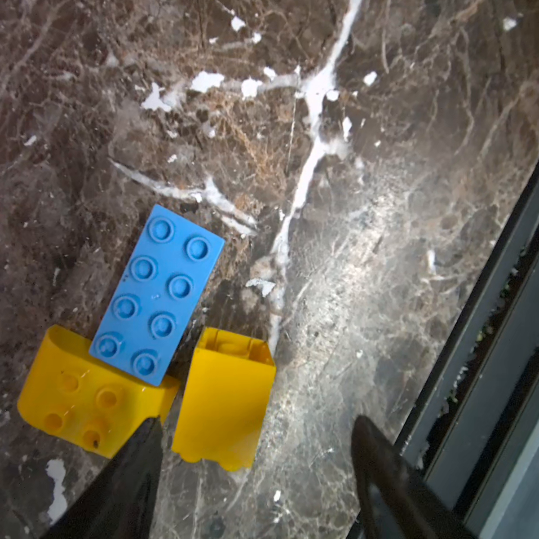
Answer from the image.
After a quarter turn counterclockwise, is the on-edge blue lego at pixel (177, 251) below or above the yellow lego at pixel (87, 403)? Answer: above
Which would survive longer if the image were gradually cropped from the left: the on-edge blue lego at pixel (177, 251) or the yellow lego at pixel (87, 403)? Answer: the on-edge blue lego
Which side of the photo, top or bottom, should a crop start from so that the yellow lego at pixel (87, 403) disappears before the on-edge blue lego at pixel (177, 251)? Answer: bottom
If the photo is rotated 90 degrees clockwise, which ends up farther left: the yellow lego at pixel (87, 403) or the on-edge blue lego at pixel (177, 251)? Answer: the yellow lego
